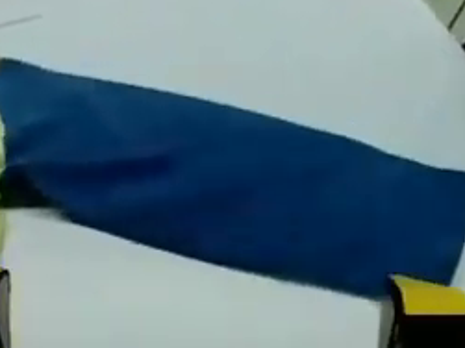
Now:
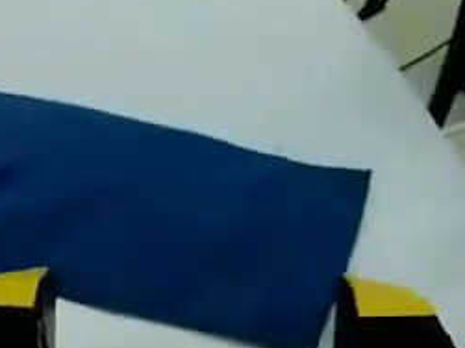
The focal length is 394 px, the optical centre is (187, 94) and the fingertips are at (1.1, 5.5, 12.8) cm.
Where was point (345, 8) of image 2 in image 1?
[450, 38]
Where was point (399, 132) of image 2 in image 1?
out of view
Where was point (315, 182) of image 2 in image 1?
[437, 180]
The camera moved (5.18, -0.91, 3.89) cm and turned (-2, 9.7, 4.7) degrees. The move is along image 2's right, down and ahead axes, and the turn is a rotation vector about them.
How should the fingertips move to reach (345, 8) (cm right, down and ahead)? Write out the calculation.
Match in image 1: (450, 38)
Lens distortion: too large to triangulate
Estimated depth ≈ 27.1 cm
Right of the camera ≈ 11.7 cm
Down from the camera ≈ -6.4 cm
Offset = (right, down, depth) - fingertips = (11.7, -6.4, 27.1) - (1.1, 5.5, 12.8) = (10.6, -11.9, 14.3) cm
Between the fingers? no
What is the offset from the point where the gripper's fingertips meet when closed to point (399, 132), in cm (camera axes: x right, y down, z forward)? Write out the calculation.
Match in image 1: out of view, so can't triangulate
Estimated depth ≈ 18.4 cm
Right of the camera ≈ 11.0 cm
Down from the camera ≈ 2.0 cm
Offset = (right, down, depth) - fingertips = (11.0, 2.0, 18.4) - (1.1, 5.5, 12.8) = (9.9, -3.5, 5.6) cm
Between the fingers? no
